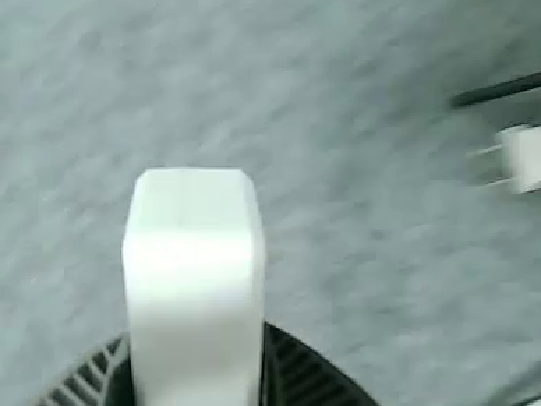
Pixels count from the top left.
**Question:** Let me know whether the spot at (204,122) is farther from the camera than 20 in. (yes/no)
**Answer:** no

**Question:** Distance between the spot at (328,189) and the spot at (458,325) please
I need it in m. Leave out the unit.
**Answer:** 0.076

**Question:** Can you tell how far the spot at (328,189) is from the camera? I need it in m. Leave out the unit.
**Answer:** 0.273

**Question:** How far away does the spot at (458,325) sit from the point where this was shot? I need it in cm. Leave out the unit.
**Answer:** 25.5

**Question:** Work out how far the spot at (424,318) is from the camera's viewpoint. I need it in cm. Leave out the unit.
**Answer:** 25.8

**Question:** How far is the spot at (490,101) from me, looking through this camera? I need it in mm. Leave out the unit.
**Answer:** 261

